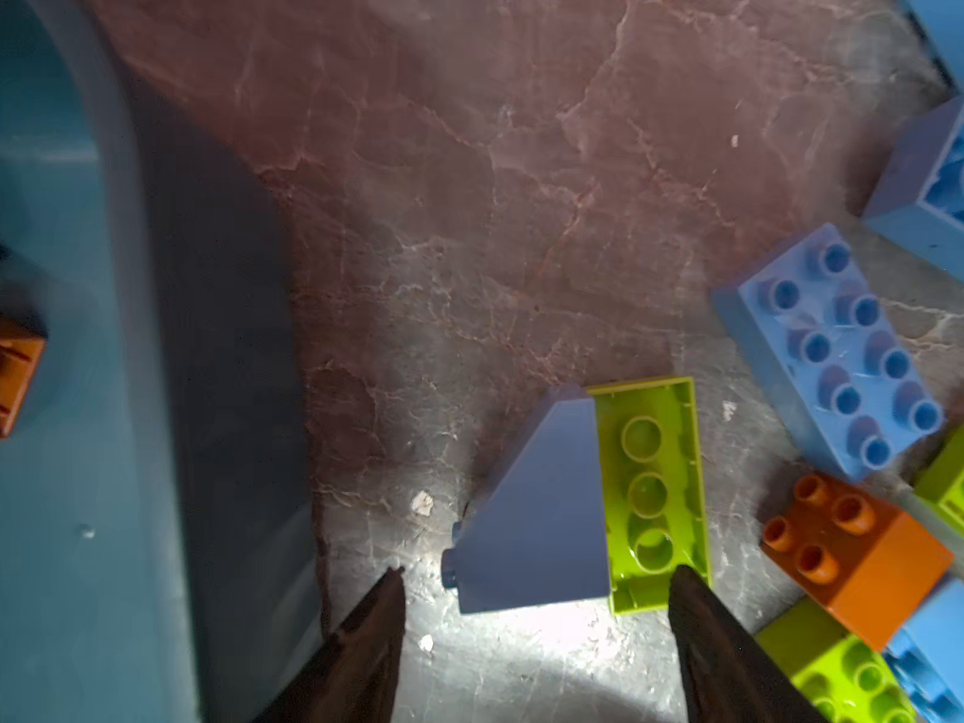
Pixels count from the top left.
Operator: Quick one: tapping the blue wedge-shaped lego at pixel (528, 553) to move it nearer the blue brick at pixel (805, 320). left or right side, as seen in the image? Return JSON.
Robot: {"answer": "left"}
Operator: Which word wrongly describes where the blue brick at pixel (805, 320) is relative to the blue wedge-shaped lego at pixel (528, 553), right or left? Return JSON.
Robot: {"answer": "left"}
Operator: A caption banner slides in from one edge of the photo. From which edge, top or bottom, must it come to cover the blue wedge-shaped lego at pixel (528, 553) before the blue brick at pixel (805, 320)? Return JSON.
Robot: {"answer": "bottom"}
